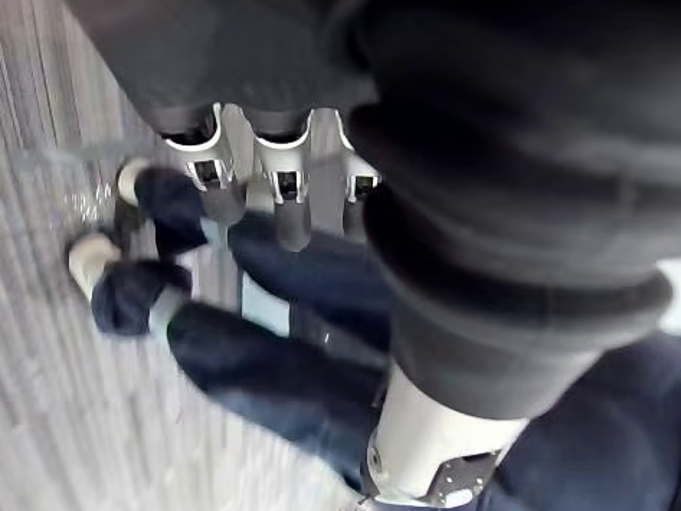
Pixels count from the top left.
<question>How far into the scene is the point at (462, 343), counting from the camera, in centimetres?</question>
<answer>11.2 centimetres</answer>
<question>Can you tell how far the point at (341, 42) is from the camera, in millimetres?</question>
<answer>72 millimetres</answer>
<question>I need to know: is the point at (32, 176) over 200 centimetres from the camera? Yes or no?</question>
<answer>No</answer>
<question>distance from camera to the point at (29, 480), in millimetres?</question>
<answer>849 millimetres</answer>
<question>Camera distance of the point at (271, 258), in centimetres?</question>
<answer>73.1 centimetres</answer>
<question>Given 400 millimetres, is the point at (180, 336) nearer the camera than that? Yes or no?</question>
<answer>No</answer>
